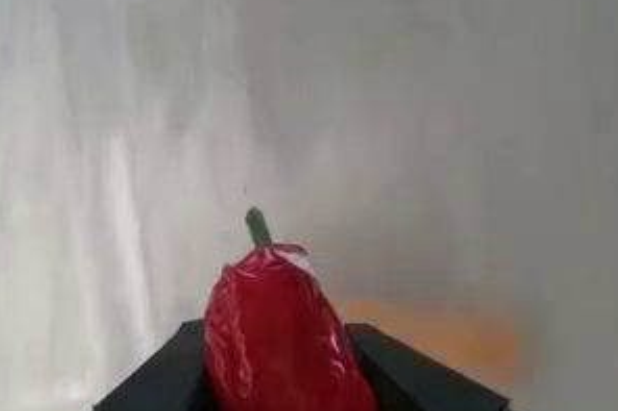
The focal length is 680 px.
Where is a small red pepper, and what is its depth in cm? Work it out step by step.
Position in the image: (289, 384)
Opposite edges: (216, 398), (357, 367)
Apparent size = sqrt((357 - 216)^2 + (398 - 367)^2) = 144 px
Real size ≈ 1.8 cm
Distance = focal length * real size / apparent size = 680 * 1.8 / 144 = 8.5 cm
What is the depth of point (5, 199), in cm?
19.4
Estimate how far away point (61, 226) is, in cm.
19.1
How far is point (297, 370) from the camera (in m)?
0.084
